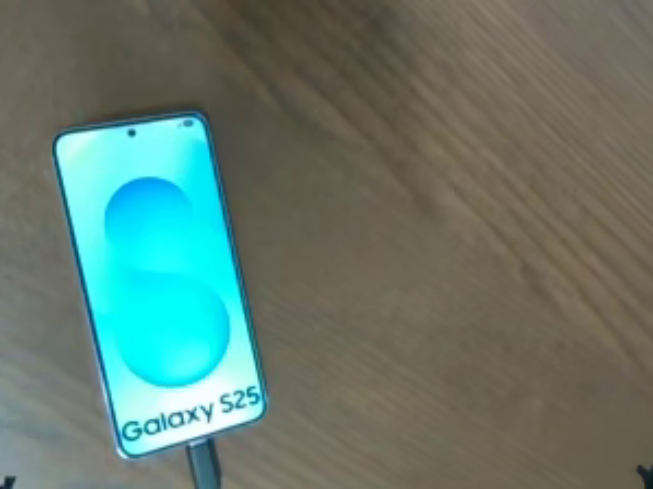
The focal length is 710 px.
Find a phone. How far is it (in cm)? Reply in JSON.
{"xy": [136, 164], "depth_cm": 31.0}
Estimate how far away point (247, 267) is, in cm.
33.9
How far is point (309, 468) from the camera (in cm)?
34.8
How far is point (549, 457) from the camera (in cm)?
40.9
